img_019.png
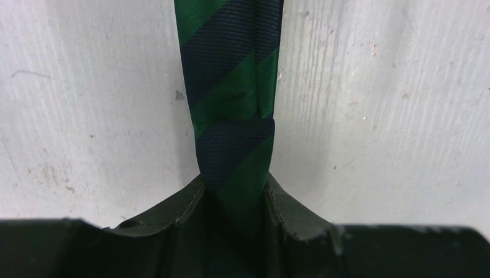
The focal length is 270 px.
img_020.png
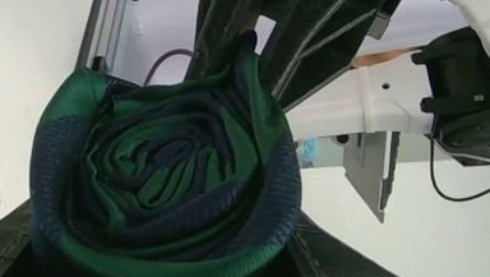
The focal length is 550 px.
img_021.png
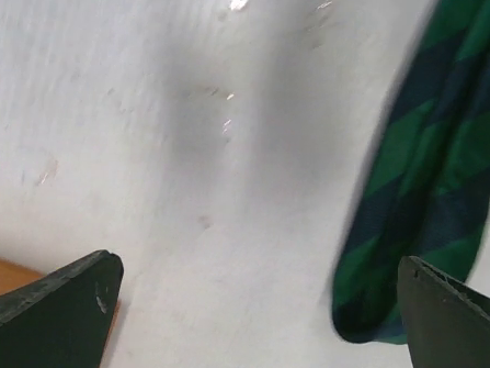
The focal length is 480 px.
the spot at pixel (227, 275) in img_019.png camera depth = 0.125m.
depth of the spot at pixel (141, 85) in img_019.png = 0.130m.
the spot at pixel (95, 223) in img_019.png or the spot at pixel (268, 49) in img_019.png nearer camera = The spot at pixel (268, 49) in img_019.png.
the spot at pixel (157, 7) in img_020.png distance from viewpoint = 0.829m.
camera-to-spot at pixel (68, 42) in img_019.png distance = 0.121m.
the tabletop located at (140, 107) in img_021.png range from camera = 0.212m.
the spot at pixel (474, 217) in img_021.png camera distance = 0.204m.
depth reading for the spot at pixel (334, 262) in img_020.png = 0.090m.
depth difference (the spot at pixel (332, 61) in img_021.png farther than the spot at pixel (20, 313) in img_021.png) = 0.103m.
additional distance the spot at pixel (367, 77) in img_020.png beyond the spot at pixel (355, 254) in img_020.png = 0.407m.
